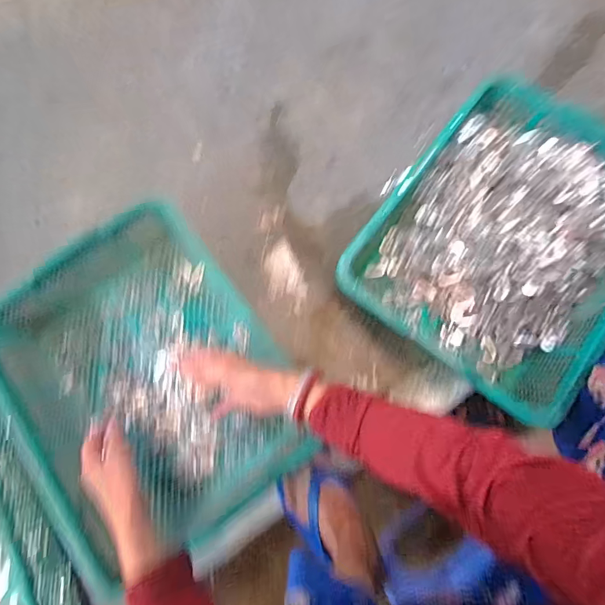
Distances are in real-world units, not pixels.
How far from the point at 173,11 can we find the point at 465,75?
0.715 m

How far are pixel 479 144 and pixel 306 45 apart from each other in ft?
1.629

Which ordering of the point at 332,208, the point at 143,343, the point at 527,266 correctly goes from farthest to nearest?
the point at 332,208, the point at 143,343, the point at 527,266

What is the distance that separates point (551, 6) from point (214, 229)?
0.874 m

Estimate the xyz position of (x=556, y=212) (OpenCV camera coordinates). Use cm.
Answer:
(41.2, -14.7, 61.1)

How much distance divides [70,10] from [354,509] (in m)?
1.239

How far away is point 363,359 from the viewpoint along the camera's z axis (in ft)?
2.220

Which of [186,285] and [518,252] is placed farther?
[186,285]

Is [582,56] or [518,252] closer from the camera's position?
[518,252]

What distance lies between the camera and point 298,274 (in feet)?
2.309

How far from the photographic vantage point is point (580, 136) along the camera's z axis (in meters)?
0.640

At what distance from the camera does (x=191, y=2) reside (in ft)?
2.880

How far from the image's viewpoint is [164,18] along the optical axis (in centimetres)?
87.8

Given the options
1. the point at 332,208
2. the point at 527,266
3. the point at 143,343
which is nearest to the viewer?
the point at 527,266

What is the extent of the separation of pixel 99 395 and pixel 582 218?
2.778 feet

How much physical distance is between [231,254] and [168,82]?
1.603ft

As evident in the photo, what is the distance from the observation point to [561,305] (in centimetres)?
63.1

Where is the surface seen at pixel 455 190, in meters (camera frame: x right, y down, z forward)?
(0.263, -0.193, 0.642)

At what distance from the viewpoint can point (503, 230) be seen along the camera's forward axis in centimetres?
62.8

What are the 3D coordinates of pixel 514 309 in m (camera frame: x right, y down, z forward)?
(0.352, 0.010, 0.633)

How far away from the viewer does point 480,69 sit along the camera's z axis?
0.841 metres

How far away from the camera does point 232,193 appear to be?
746 millimetres

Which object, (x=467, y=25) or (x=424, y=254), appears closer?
(x=424, y=254)
